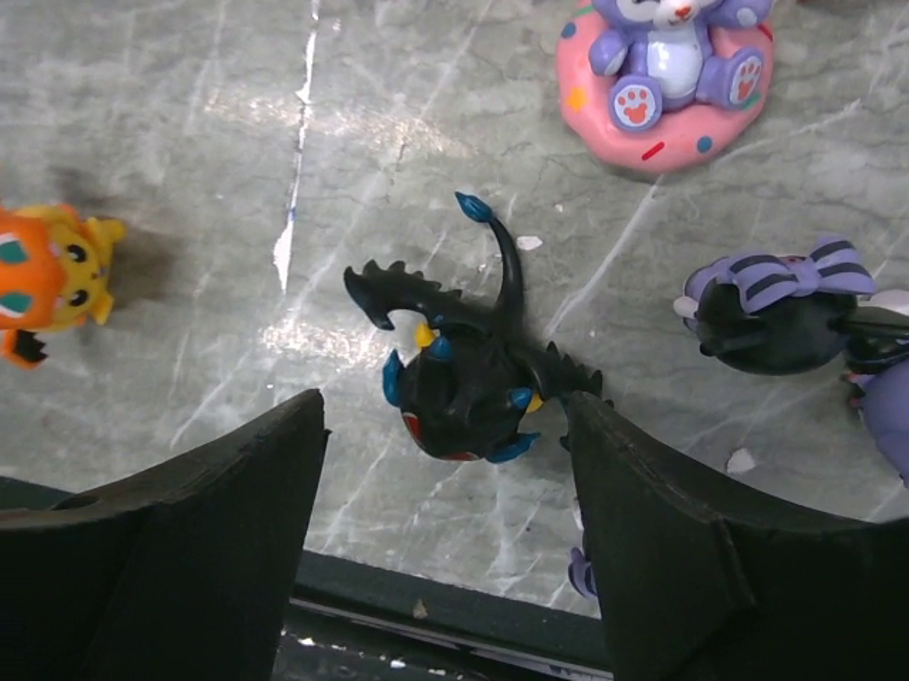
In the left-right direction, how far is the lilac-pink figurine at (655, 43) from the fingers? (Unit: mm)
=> 55 mm right
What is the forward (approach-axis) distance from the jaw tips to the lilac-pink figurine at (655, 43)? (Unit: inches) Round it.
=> 3 in
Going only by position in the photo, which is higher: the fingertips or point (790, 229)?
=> point (790, 229)
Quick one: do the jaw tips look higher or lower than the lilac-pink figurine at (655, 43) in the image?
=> lower
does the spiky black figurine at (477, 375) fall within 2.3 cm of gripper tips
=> yes
